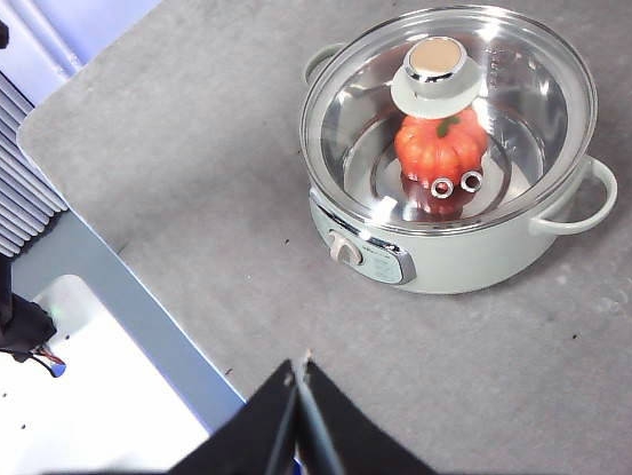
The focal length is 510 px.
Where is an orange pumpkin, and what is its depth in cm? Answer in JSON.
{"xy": [442, 148], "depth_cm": 46.3}
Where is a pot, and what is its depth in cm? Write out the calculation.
Pixel: (461, 245)
Opposite edges: (309, 181), (596, 117)
Span in pixels = sqrt((596 - 309)^2 + (181 - 117)^2) = 294 px
Real span ≈ 22.8 cm
Depth = focal length * real span / span in pixels = 510 * 22.8 / 294 = 39.6 cm
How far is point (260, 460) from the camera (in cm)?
8.2
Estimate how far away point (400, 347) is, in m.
0.502
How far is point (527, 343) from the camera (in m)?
0.473
